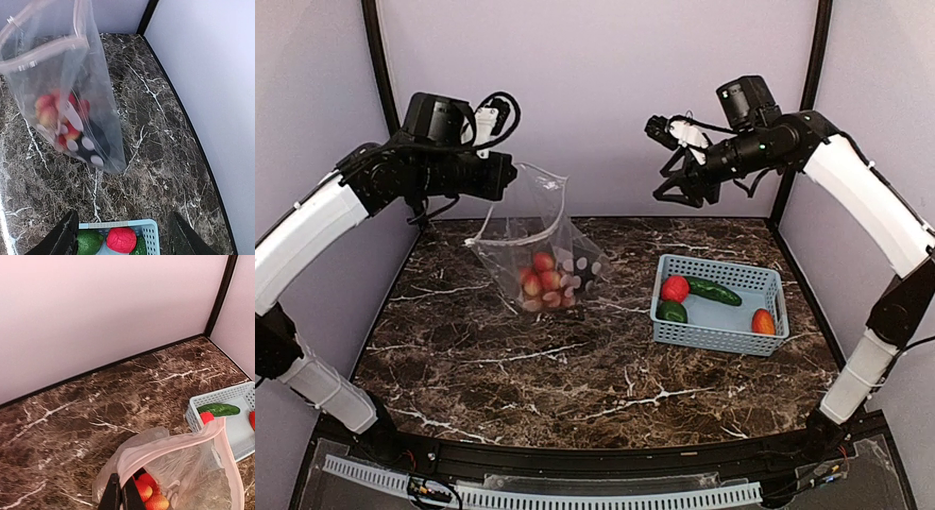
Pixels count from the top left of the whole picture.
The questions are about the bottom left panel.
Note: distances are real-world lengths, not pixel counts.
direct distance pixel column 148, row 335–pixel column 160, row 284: 0.20 m
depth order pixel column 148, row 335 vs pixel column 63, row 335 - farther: Pixel column 148, row 335
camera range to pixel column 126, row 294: 0.50 m
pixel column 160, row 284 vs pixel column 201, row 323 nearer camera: Pixel column 160, row 284
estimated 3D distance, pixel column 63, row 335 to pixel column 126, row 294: 0.22 m
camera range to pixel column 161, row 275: 0.51 m
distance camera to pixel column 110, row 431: 0.49 m
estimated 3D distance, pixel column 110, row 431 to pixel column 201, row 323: 0.65 m
